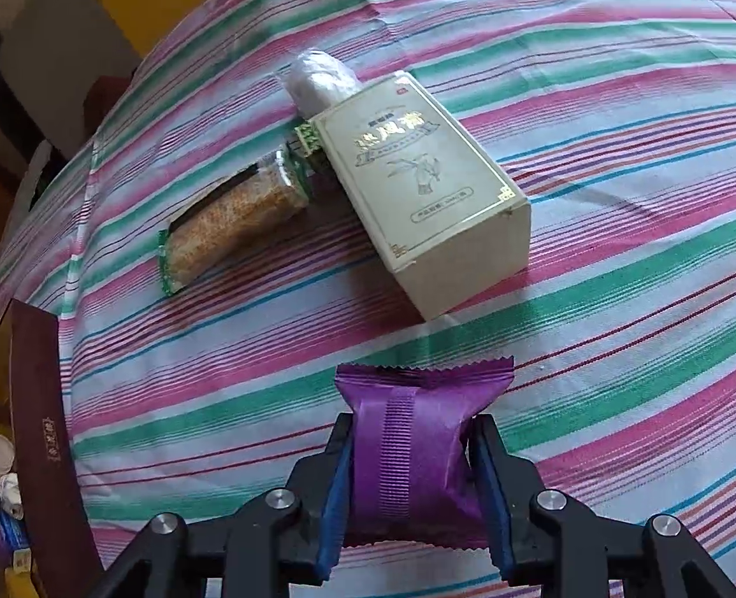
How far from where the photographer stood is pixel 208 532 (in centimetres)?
6.8

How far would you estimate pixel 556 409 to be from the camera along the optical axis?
0.139 metres

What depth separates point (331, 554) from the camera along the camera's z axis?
0.222 feet

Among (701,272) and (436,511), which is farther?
(701,272)

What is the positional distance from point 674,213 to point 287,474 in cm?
22.9

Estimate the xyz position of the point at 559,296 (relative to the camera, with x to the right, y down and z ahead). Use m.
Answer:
(0.083, -0.002, 0.156)

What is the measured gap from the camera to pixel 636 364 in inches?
5.21

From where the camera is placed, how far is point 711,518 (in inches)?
3.70

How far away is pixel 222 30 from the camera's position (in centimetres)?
30.7

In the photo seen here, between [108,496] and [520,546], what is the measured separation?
0.272 m

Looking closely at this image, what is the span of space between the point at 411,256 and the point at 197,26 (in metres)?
0.411

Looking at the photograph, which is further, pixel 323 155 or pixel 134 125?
pixel 134 125

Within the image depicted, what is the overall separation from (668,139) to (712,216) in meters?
0.055

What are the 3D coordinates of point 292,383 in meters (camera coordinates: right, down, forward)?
(-0.037, 0.040, 0.186)

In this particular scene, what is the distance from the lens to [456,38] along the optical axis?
0.240m

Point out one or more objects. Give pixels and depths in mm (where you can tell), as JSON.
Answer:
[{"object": "white wrapped roll", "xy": [321, 77], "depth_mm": 211}, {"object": "purple sachet", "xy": [417, 443], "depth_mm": 94}, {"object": "clear snack packet", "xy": [232, 227]}, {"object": "cream carton", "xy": [436, 195], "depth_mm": 137}]

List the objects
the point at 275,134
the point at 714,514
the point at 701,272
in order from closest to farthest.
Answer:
the point at 714,514, the point at 701,272, the point at 275,134

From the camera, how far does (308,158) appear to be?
0.660ft
